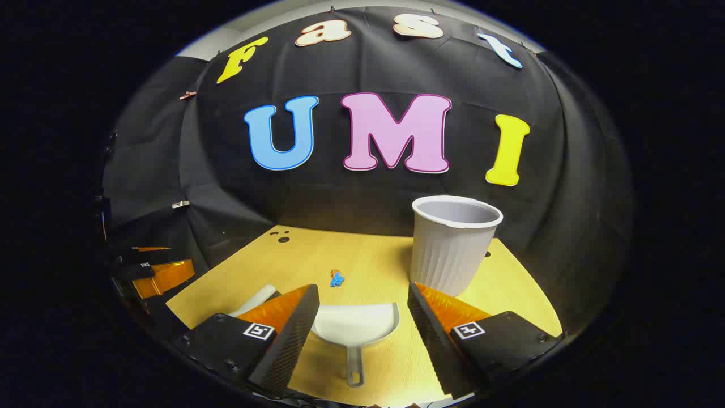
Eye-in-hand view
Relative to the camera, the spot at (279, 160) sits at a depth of 69.2 centimetres.
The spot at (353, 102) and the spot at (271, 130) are 37.0 centimetres apart.
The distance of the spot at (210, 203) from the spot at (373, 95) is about 94.4 centimetres.
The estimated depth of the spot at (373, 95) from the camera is 55.0 centimetres.
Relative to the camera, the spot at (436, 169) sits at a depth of 63.5 centimetres.
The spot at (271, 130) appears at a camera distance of 64.0 centimetres.
